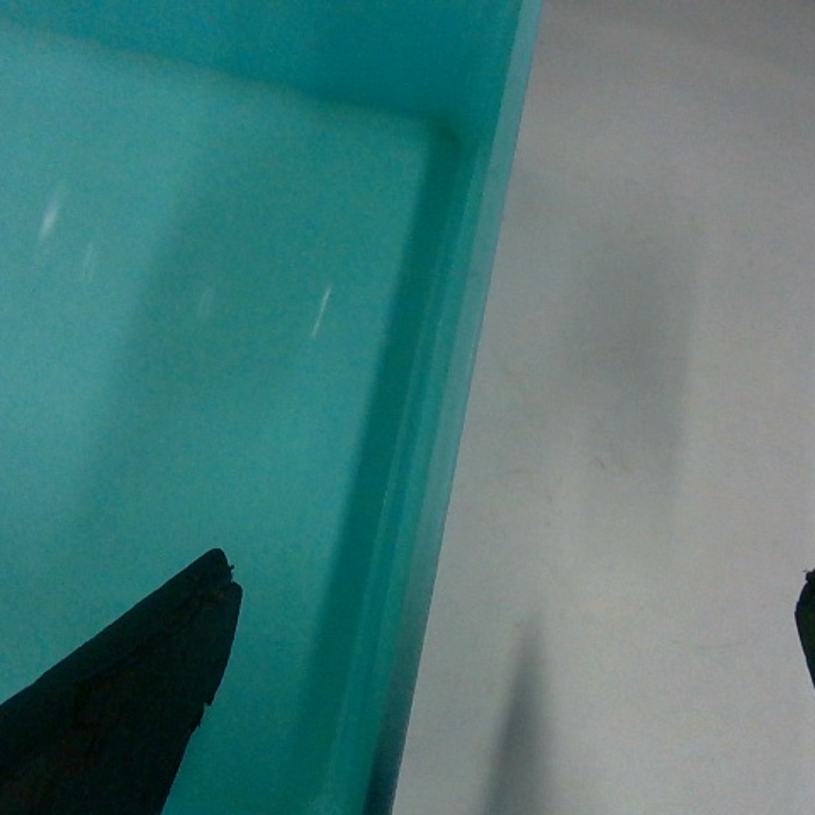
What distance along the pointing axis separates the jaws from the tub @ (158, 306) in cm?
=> ~12.3 centimetres
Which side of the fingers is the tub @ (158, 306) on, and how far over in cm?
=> 10.4 centimetres left
